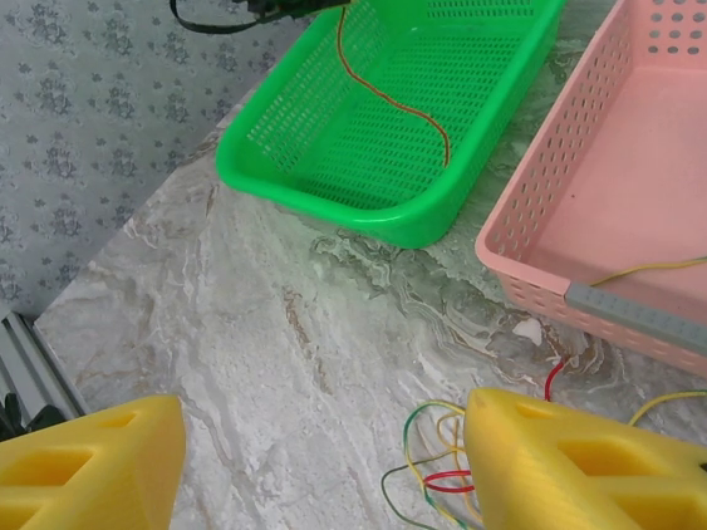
which way to nudge the arm for the salmon-pink basket seen at (610, 191), left or right
Answer in JSON. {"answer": "right"}
Along the approach axis, how far is the salmon-pink basket seen at (610, 191) ahead of the jaws? (in centimeters) Roughly is fine. Answer in JSON. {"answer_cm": 30}
